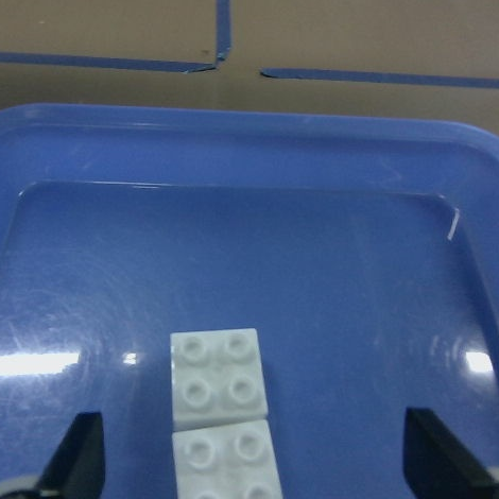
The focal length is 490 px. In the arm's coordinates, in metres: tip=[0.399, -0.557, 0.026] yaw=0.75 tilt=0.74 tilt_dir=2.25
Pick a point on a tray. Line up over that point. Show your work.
Tray: at (380, 248)
Spot straight below the gripper: (250, 428)
Offset right in the picture ≈ 0.068 m
Offset up in the picture ≈ 0.087 m
Picture right, in the arm's axes = (cos(yaw), sin(yaw)) = (cos(0.75), sin(0.75)) = (0.732, 0.682)
Picture up, in the arm's axes = (-sin(yaw), cos(yaw)) = (-0.682, 0.732)
Move = offset right × picture right + offset up × picture up = 0.068 × (0.732, 0.682) + 0.087 × (-0.682, 0.732) = (-0.010, 0.110) m
Goal = tip + move = (0.399, -0.557) + (-0.010, 0.110) = (0.389, -0.447) m
Distance to move = √((-0.010)² + 0.110²) = 0.110 m
Already lined up (within 0.02 m)? 0.110 ≥ 0.02, so no
